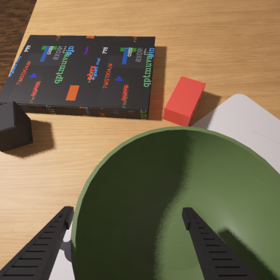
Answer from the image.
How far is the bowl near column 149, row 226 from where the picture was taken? 6.6 inches or so.
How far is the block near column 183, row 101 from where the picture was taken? 8.3 inches or so.
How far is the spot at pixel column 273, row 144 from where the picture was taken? 8.0 inches or so.
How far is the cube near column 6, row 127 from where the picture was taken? 7.3 inches or so.
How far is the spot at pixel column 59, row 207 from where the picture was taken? 7.2 inches or so.
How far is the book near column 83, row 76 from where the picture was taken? 9.4 inches or so.
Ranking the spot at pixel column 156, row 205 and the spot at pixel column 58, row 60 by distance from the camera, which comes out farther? The spot at pixel column 58, row 60 lies farther out.
